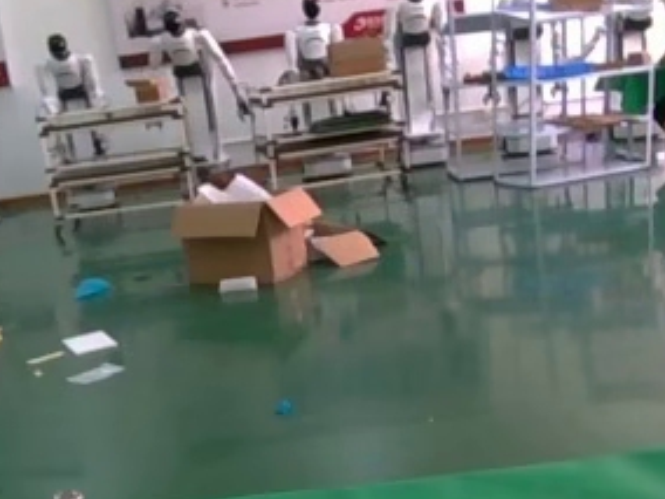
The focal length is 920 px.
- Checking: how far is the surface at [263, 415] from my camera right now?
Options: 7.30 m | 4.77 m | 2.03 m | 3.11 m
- 3.11 m
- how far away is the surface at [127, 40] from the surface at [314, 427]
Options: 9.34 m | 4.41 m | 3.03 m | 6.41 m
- 4.41 m
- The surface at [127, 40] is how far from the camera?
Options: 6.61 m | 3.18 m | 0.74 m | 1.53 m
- 6.61 m
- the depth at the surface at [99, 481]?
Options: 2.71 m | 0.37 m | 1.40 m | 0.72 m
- 2.71 m
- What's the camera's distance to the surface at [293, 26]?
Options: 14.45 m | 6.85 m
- 6.85 m
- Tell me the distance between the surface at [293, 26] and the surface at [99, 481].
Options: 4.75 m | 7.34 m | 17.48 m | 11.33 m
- 4.75 m
